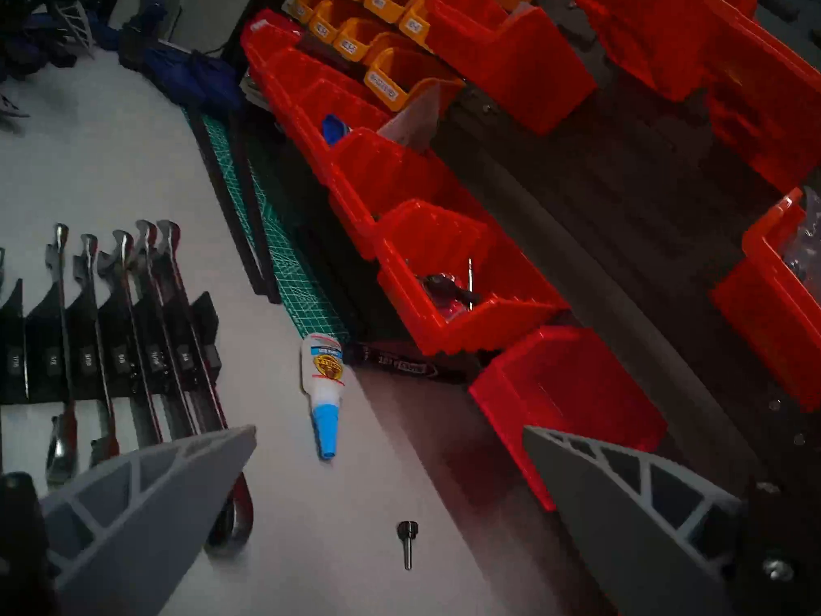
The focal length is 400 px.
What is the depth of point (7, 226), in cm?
23.1
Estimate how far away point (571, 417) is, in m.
0.348
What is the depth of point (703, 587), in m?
0.049
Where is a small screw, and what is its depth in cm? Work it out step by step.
Location: (406, 536)
Endpoints: (405, 568), (407, 520)
Span in pixels = √((407 − 405)² + (568 − 520)²) = 48 px
Real span ≈ 3.2 cm
Depth = focal length × real span ÷ span in pixels = 400 × 3.2 ÷ 48 = 26.7 cm
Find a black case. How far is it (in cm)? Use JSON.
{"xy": [16, 353], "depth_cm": 17.1}
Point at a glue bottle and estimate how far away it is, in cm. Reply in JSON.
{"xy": [323, 393], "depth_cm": 29.9}
